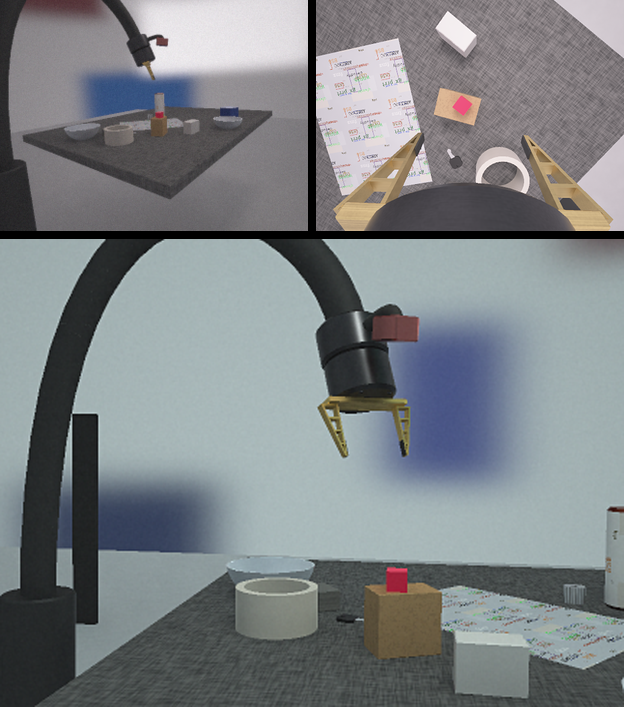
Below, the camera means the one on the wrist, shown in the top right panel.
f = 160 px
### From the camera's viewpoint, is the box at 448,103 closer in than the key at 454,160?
Yes

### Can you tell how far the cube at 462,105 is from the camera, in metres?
0.223

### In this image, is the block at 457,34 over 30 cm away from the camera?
No

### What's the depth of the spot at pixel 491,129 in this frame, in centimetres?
31.3

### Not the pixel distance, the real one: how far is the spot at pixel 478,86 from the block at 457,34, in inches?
3.8

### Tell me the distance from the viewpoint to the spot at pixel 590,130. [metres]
0.305

